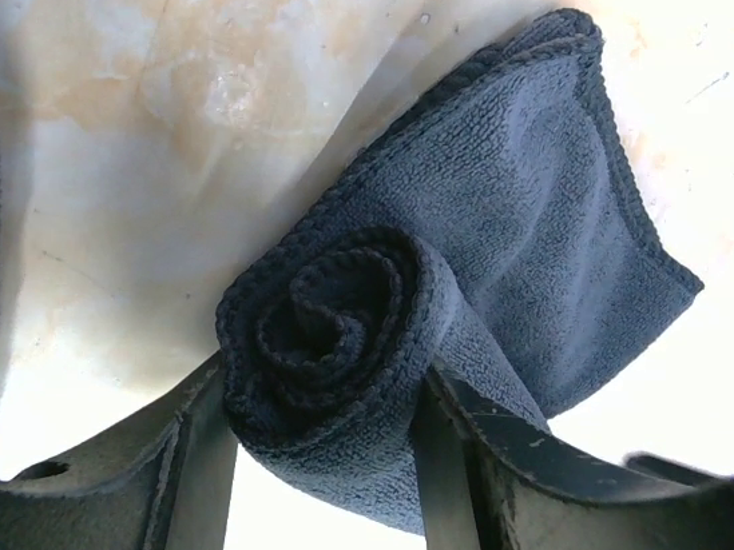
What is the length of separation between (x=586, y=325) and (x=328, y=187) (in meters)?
0.117

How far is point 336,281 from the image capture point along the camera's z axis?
0.441 feet

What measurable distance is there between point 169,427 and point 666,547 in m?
0.068

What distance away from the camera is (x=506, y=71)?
0.136m

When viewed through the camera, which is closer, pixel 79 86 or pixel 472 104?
pixel 79 86

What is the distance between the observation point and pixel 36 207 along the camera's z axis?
0.104m

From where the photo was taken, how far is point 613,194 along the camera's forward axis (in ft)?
0.617

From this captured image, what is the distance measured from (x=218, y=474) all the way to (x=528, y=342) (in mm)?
115

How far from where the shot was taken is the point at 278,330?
13.4 centimetres

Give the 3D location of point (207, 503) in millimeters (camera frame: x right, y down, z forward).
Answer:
(-28, 41, 100)

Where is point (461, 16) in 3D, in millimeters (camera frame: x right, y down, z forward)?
(21, -58, 133)

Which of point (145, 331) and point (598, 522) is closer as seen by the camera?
point (598, 522)

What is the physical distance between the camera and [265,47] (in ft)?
0.368

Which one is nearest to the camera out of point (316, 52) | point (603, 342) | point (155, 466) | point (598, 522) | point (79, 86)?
point (598, 522)

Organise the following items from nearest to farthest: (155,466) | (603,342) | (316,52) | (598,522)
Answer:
(598,522), (155,466), (316,52), (603,342)

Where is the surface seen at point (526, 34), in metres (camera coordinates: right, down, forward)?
(0.038, -0.058, 0.141)

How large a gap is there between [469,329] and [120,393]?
0.088 metres

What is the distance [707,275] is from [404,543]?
0.603ft

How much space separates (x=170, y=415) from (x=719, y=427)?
43.5 cm

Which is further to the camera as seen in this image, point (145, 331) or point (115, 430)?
point (145, 331)

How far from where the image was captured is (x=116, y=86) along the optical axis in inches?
3.98

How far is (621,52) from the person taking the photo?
166 mm

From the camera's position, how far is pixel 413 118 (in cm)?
13.7
